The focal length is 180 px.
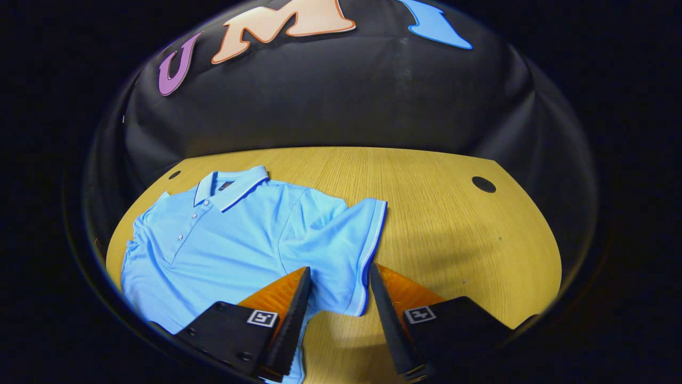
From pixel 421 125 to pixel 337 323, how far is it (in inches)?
16.98

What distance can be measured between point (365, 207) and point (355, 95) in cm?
28.0

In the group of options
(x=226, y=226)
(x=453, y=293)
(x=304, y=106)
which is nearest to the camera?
(x=453, y=293)

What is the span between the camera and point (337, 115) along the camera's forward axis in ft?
1.126

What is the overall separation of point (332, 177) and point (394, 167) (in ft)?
0.400

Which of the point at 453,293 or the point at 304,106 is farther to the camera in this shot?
the point at 304,106

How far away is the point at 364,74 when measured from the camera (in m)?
0.265

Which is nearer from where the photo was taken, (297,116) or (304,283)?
(304,283)

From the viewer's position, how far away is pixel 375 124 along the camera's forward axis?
0.352 meters

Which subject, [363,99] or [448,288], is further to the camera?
[363,99]

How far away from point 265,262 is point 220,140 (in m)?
0.462

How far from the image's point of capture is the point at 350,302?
11.8 centimetres

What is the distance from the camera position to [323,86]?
29.1 cm

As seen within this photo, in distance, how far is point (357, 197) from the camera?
24.1 centimetres

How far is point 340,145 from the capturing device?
1.327ft

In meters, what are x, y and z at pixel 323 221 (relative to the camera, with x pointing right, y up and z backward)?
(-0.021, -0.032, -0.196)

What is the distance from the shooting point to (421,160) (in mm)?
335

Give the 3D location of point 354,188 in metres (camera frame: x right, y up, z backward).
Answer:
(0.019, 0.014, -0.260)

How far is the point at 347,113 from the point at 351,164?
0.137 m

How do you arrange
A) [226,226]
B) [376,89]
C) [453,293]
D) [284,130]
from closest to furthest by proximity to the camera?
[453,293], [226,226], [376,89], [284,130]

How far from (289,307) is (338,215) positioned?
0.131 metres

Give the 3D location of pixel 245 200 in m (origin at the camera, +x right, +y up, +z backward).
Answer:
(-0.152, -0.006, -0.241)

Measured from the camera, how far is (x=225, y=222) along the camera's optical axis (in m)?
0.199
